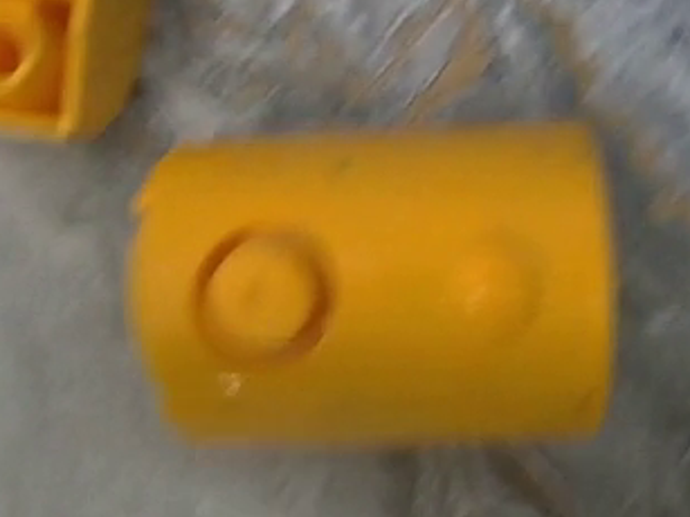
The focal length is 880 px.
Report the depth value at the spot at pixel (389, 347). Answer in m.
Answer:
0.081 m
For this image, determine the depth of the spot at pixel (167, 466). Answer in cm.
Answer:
11.3 cm
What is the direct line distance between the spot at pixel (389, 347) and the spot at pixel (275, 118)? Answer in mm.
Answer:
42 mm
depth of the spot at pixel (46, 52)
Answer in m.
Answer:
0.095 m
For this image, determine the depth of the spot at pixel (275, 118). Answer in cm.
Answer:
11.2 cm
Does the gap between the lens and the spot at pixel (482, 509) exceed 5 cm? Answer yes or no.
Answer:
Yes
